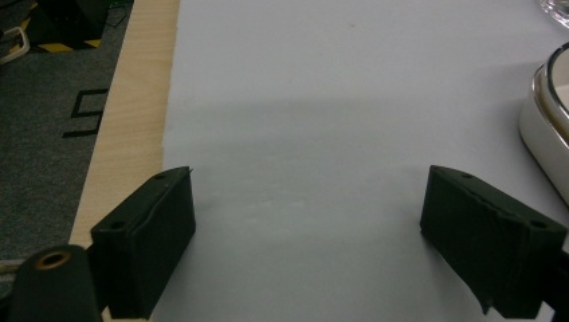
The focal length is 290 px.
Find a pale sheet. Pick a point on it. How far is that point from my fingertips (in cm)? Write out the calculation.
Where the fingertips would meet: pixel (309, 180), depth: about 11.4 cm
Pale sheet: pixel (336, 81), depth: about 13.2 cm
Forward = object depth - fingertip depth = 13.2 - 11.4 = 1.8 cm
Right of the fingertips: about 1.4 cm
Down from the fingertips: about -4.4 cm
Total distance = sqrt(forward^2 + right^2 + down^2) = sqrt(1.8^2 + 1.4^2 + (-4.4)^2) = 5.0 cm
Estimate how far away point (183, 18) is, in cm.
16.4
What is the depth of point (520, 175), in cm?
11.0
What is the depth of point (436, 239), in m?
0.08
